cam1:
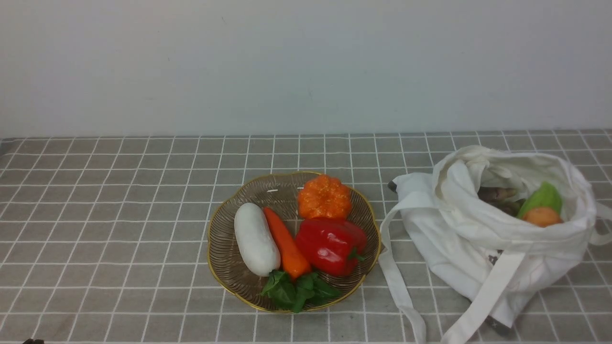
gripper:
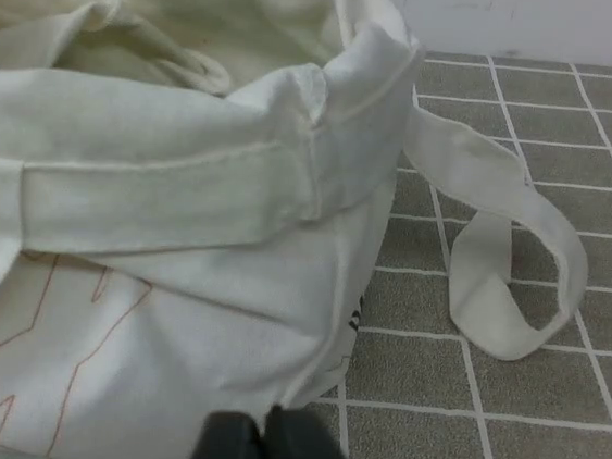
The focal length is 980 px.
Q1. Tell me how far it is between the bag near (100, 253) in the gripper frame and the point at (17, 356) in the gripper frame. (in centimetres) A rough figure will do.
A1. About 3 centimeters, straight-line.

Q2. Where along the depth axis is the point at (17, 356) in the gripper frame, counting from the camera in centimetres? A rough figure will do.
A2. I'd estimate 24 centimeters.

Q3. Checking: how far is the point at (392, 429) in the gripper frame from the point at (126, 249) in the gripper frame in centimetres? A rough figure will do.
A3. Close to 14 centimeters.

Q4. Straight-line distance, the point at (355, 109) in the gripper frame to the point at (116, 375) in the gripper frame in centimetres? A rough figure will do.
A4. It comes to 9 centimeters.

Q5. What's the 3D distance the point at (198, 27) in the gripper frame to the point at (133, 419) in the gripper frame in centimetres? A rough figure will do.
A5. Somewhere around 18 centimeters.

